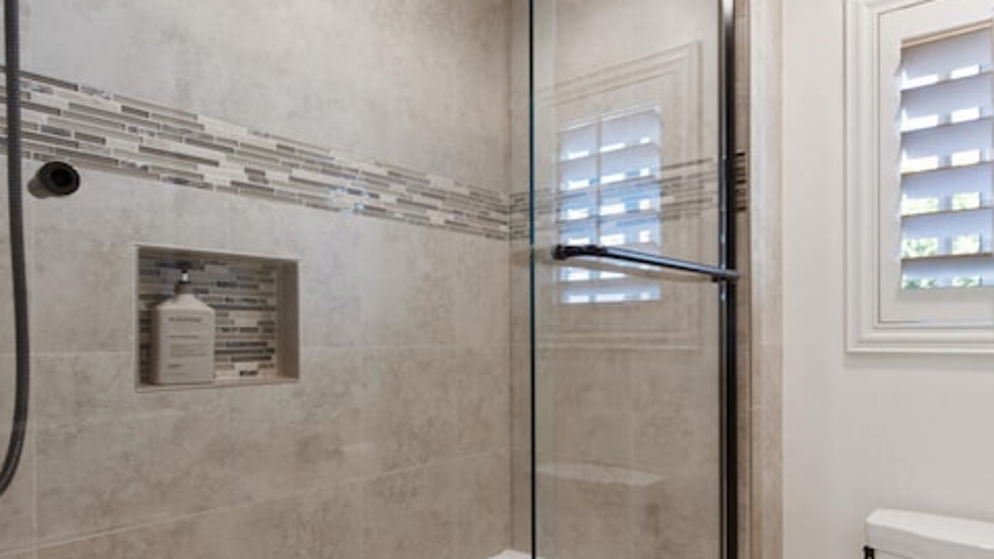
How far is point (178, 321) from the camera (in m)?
1.25
